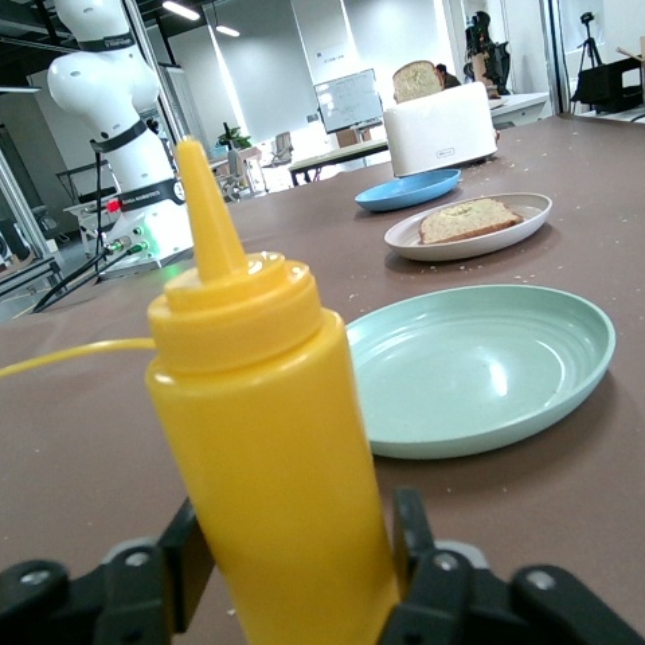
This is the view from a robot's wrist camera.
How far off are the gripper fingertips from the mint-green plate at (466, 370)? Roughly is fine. 20 cm
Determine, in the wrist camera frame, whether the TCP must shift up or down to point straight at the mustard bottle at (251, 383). up
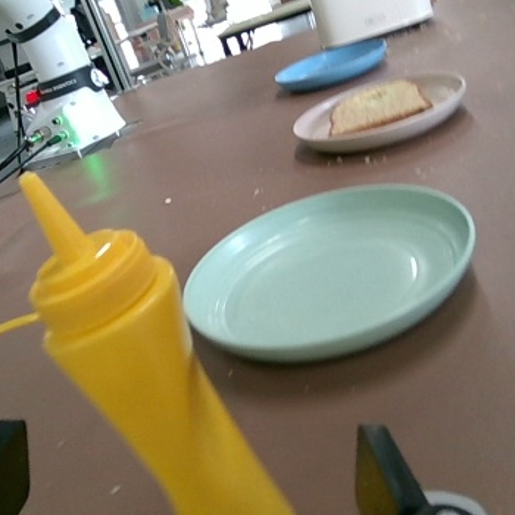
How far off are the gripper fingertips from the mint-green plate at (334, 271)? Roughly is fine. 25 cm
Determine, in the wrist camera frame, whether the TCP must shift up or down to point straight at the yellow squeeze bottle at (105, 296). up
